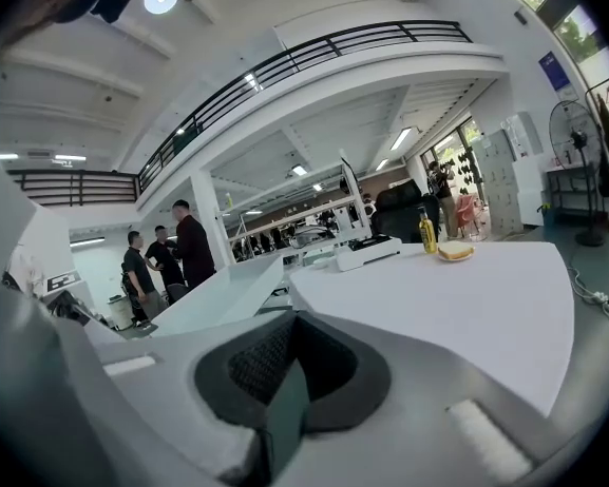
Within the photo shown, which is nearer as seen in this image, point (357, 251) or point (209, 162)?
point (357, 251)

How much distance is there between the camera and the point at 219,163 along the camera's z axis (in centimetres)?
210.5

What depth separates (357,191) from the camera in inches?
64.33

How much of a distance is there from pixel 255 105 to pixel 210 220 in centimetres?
169.3

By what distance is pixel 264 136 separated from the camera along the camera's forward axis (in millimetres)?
1879

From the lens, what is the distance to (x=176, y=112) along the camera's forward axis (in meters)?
1.847

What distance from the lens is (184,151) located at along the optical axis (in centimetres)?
190.1

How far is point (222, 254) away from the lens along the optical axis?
218.3 centimetres

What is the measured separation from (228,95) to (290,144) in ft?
4.700

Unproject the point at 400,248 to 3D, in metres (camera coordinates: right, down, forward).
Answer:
(0.481, 0.029, 0.742)

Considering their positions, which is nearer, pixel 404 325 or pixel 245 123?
pixel 404 325

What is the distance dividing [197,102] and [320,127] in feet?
7.484

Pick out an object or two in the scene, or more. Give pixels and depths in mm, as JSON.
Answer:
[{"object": "stove", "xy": [370, 251], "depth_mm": 766}]

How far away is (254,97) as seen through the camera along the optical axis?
4.915ft

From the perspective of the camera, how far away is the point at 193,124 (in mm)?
2085

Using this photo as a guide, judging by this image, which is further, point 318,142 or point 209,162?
point 318,142

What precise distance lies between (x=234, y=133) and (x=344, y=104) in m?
1.718

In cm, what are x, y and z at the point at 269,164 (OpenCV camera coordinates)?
(-79.3, -180.2, 336.7)
